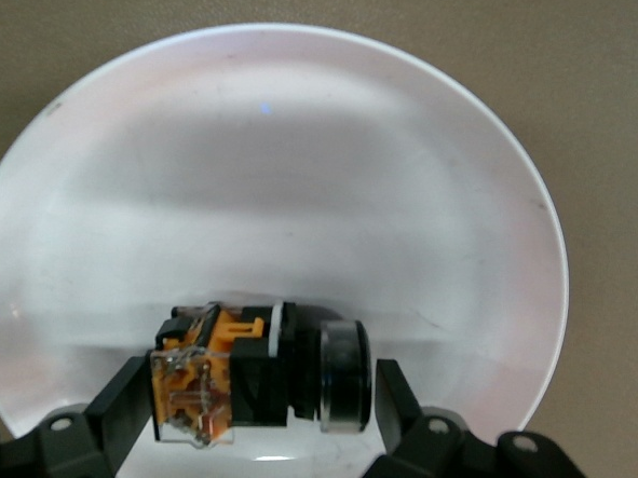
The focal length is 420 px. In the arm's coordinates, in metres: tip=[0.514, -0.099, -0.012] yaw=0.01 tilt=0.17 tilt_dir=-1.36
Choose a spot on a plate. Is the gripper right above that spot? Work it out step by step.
Plate: at (239, 164)
Where the gripper would land: (267, 372)
Error right in the picture ≈ -0.006 m
Error up in the picture ≈ 0.083 m
Picture right, in the arm's axes = (cos(yaw), sin(yaw)) = (cos(0.01), sin(0.01)) = (1.000, 0.010)
Picture up, in the arm's axes = (-sin(yaw), cos(yaw)) = (-0.010, 1.000)
Move = error right × picture right + error up × picture up = -0.006 × (1.000, 0.010) + 0.083 × (-0.010, 1.000) = (-0.007, 0.083) m
Goal = tip + move = (0.514, -0.099) + (-0.007, 0.083) = (0.507, -0.016) m
Distance to move = √((-0.007)² + 0.083²) = 0.083 m
Lined up (within 0.02 m)? 0.083 ≥ 0.02, so no
